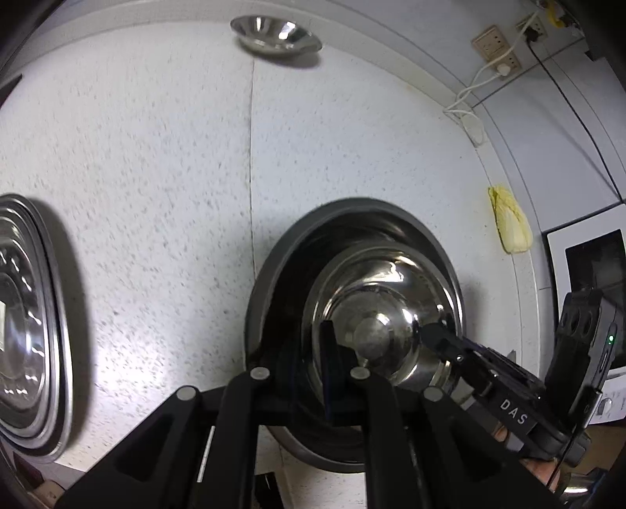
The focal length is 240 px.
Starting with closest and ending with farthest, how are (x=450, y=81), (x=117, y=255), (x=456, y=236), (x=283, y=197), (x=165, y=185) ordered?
(x=117, y=255)
(x=165, y=185)
(x=283, y=197)
(x=456, y=236)
(x=450, y=81)

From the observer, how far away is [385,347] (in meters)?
0.164

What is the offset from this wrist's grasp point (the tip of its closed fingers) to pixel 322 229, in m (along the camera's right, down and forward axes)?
(0.007, -0.055, 0.016)

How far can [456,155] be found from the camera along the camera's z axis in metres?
0.408

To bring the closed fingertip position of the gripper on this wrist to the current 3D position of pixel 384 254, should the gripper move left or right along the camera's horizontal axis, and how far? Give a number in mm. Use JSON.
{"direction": "right", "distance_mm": 49}

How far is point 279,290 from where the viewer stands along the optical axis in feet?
0.421

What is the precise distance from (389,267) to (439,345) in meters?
0.065

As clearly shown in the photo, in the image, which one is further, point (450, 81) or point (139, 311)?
point (450, 81)

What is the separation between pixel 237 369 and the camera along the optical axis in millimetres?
156

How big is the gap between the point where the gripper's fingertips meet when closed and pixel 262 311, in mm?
30

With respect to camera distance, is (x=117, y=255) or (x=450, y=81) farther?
(x=450, y=81)

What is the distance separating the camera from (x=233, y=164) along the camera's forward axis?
190 millimetres

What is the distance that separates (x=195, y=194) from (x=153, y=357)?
0.419 feet

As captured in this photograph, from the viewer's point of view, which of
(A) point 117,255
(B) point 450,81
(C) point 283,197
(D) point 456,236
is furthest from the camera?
(B) point 450,81

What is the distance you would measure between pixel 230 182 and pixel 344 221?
0.102m

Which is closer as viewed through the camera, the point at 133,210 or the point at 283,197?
the point at 133,210

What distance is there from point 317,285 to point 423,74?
1.767 feet

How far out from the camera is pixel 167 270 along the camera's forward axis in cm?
15.0

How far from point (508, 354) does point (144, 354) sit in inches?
23.32

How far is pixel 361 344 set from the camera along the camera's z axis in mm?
169

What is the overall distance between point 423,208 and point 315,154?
6.44 inches

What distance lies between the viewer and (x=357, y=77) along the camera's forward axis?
12.50 inches

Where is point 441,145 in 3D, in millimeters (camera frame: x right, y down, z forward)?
(258, -233, 382)

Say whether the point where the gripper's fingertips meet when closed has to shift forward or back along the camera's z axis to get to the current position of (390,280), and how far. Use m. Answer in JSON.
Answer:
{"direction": "forward", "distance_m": 0.032}

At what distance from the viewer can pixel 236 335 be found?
0.162 metres

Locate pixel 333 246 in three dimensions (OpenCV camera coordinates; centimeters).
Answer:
(1.5, -1.0, 15.3)

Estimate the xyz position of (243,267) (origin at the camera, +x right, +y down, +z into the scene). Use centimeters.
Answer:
(-5.0, 0.3, 17.6)
